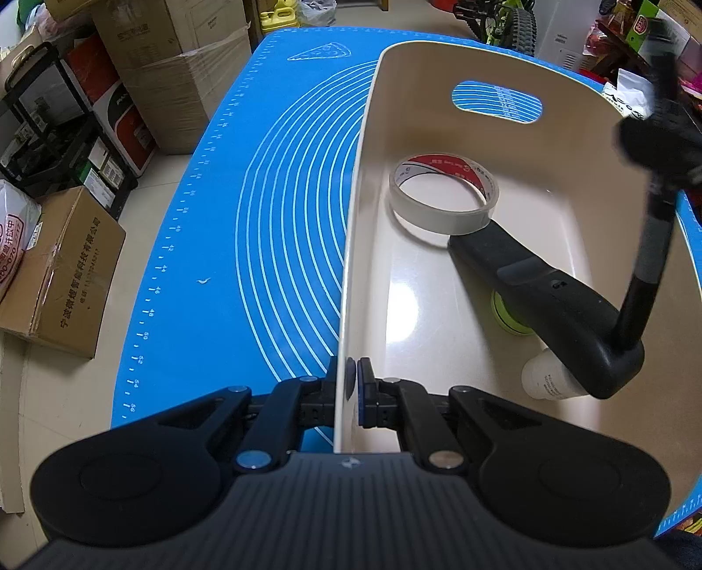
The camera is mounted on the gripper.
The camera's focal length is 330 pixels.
Q1. Of the white bottle at (546, 377) and the blue mat at (246, 197), is the latter farther from the camera?
A1. yep

Q2. Does the camera see pixel (355, 542) at a greater distance than pixel (414, 150)?
A2. nope

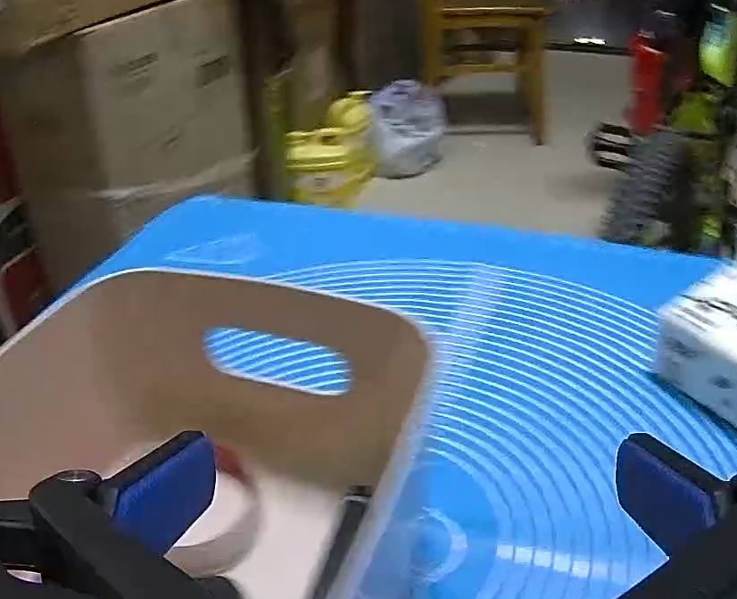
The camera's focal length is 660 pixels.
Q3. Of the bike at (687, 142) and pixel (223, 92), is the latter farther from the camera?
A3. yep

Q4. Does the camera see pixel (321, 422) at a greater distance than pixel (224, 114)?
A4. nope

